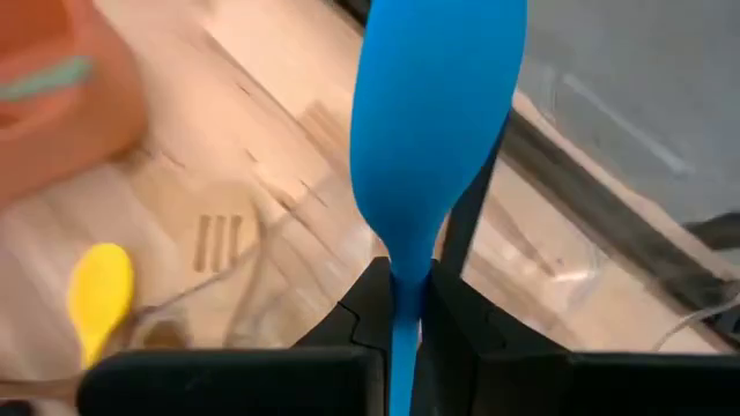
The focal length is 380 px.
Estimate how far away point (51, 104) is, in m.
0.23
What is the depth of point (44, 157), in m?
0.26
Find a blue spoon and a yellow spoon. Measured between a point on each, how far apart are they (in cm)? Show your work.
Blue spoon: pixel (443, 46), depth: about 7.3 cm
Yellow spoon: pixel (101, 288), depth: about 26.4 cm
Gap across the image: about 22.3 cm
Depth gap = 26.4 - 7.3 = 19.1 cm
Straight-line distance = sqrt(gap across the image^2 + depth gap^2) = sqrt(22.3^2 + 19.1^2) = 29.4 cm
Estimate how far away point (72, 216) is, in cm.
29.0
